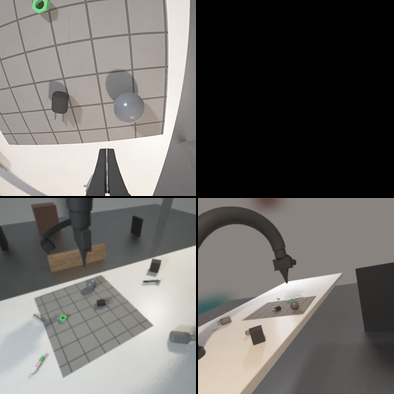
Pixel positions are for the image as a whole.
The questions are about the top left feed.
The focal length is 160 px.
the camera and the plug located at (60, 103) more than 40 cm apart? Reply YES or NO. NO
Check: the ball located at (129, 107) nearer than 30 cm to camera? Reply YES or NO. YES
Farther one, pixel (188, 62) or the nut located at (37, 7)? pixel (188, 62)
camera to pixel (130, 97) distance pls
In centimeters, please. approx. 19.6 cm
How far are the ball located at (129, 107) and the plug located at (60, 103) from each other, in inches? approx. 3.7 in
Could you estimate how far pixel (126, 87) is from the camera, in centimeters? approx. 22.1 cm
